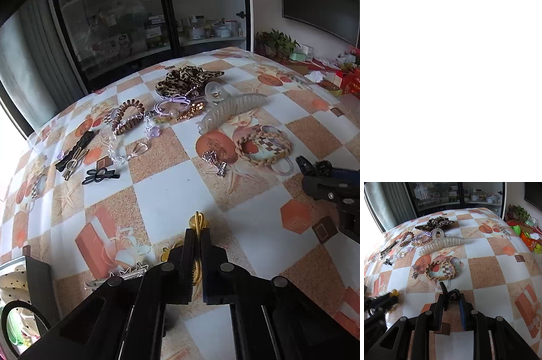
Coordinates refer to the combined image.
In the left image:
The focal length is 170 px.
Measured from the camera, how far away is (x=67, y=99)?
46.1cm

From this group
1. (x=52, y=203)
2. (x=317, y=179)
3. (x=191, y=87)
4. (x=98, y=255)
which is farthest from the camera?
(x=191, y=87)

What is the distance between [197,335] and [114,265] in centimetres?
8.8

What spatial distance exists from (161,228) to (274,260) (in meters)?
0.094

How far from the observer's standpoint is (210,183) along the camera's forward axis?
15.2 cm

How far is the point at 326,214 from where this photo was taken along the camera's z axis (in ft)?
0.357

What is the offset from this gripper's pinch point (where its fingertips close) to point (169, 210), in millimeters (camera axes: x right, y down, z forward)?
(-23, -16, 18)

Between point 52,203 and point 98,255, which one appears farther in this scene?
point 52,203

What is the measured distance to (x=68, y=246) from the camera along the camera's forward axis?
14.5 centimetres

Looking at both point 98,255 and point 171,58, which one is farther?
point 171,58

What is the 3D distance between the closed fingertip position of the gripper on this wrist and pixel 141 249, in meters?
0.049

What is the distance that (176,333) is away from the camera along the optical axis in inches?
3.42

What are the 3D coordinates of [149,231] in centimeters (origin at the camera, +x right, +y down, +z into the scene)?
(-2.6, 4.3, 13.8)

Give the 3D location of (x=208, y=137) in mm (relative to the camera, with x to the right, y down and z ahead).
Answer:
(32, -48, 186)

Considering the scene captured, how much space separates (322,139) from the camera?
15.3cm

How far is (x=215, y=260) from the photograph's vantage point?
0.081 metres

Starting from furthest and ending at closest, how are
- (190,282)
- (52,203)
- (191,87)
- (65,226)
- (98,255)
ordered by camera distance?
(191,87) > (52,203) > (65,226) > (98,255) > (190,282)

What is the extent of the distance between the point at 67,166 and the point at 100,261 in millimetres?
148

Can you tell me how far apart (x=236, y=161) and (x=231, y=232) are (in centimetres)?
7.1

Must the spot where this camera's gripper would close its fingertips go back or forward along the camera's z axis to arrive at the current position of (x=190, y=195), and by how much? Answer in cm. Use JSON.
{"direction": "forward", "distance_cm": 2.2}

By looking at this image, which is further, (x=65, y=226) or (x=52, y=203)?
(x=52, y=203)

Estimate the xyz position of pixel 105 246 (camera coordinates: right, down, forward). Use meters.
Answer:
(-0.070, 0.059, 0.137)

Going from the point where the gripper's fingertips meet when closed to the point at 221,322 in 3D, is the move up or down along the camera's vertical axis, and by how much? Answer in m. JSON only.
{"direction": "down", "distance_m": 0.059}

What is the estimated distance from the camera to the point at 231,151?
0.168m

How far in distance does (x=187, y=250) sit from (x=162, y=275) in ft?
0.083

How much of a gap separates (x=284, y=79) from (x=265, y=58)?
0.480 feet

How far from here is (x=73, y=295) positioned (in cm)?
11.3
